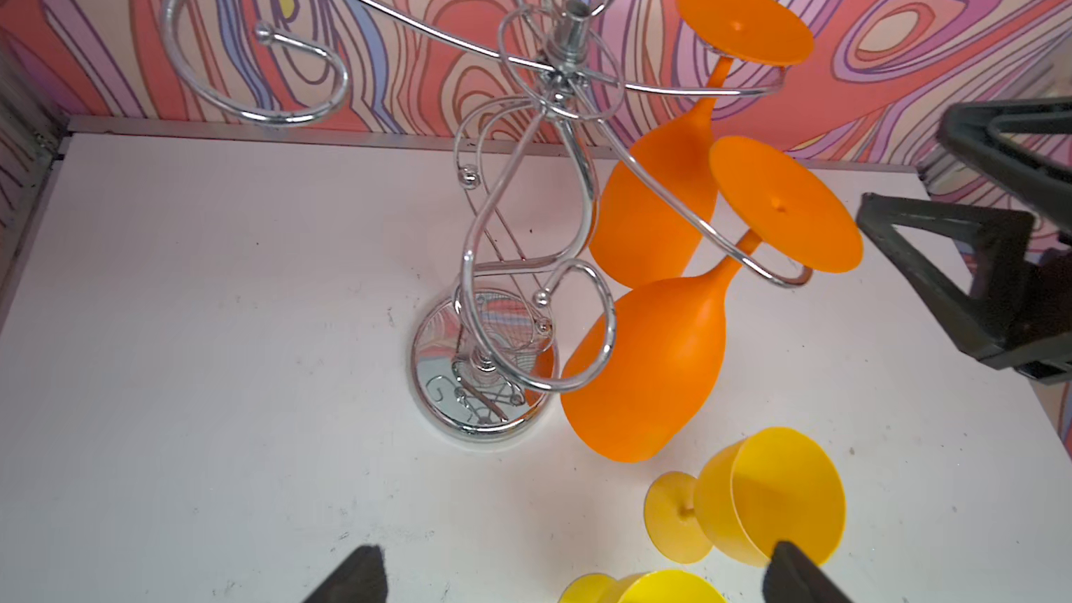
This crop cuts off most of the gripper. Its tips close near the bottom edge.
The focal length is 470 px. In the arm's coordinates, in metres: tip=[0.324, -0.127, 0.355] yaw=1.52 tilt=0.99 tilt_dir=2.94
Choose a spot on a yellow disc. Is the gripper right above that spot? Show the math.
Yellow disc: at (681, 542)
Spot straight below the gripper: (467, 589)
Gap right in the image ≈ 0.193 m
Gap up in the image ≈ 0.034 m
Image right, in the arm's axes = (cos(yaw), sin(yaw)) = (cos(1.52), sin(1.52)) = (0.051, 0.999)
Image up, in the arm's axes = (-sin(yaw), cos(yaw)) = (-0.999, 0.051)
Move = gap right × image right + gap up × image up = 0.193 × (0.051, 0.999) + 0.034 × (-0.999, 0.051) = (-0.024, 0.195) m
New position = tip + move = (0.324, -0.127) + (-0.024, 0.195) = (0.300, 0.068) m
Length of the move = √((-0.024)² + 0.195²) = 0.196 m
Lined up (within 0.02 m)? 0.196 ≥ 0.02, so no
